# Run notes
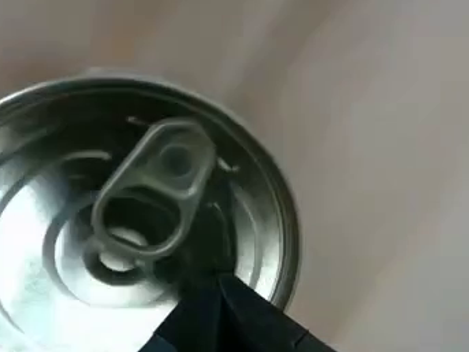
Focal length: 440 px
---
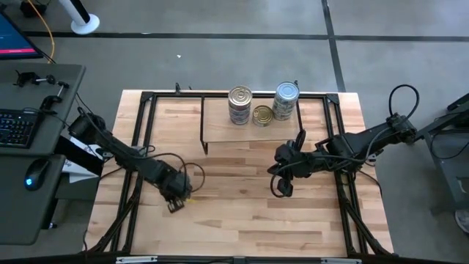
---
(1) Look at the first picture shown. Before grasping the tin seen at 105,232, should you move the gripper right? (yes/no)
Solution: no
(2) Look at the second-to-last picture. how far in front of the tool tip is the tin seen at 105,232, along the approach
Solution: 23 millimetres from the fingertips.
